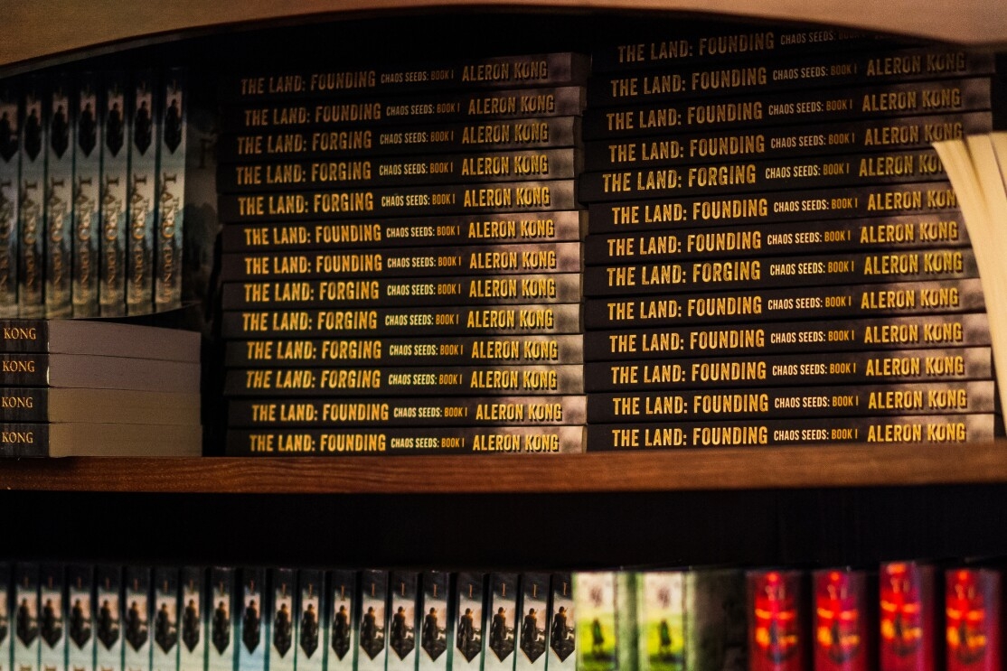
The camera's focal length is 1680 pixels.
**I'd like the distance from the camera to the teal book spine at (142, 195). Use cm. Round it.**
~110 centimetres

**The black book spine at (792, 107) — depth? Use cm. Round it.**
~102 centimetres

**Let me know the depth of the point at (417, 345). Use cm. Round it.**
~106 centimetres

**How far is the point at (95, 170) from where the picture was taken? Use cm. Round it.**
~111 centimetres

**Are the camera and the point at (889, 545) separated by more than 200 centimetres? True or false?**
False

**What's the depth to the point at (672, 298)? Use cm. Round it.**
~103 centimetres

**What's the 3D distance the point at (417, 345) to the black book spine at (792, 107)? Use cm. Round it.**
~27 centimetres

